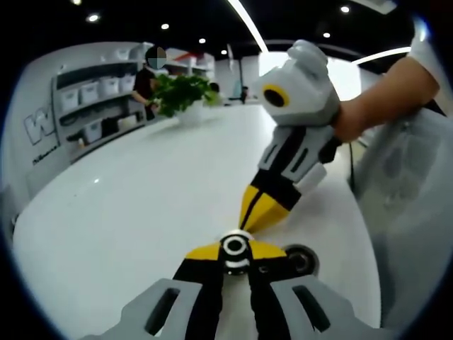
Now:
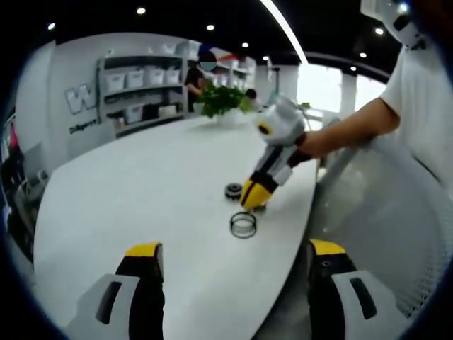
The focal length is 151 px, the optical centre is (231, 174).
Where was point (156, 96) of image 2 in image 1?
[115, 108]
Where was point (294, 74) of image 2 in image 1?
[255, 63]
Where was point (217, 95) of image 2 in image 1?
[175, 87]
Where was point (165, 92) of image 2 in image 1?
[123, 102]
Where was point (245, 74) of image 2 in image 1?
[205, 71]
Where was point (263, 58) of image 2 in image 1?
[222, 52]
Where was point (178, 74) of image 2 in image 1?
[133, 80]
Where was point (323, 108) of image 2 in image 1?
hidden
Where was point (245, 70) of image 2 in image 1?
[204, 66]
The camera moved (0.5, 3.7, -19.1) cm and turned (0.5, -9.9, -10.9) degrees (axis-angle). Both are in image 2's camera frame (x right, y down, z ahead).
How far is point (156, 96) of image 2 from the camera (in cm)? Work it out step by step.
Same point in image 1: (115, 108)
Lens distortion: too large to triangulate
Estimated depth ~ 229.3 cm
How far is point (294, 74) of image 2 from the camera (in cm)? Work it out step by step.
Same point in image 1: (255, 63)
Lens distortion: too large to triangulate
Estimated depth ~ 400.9 cm
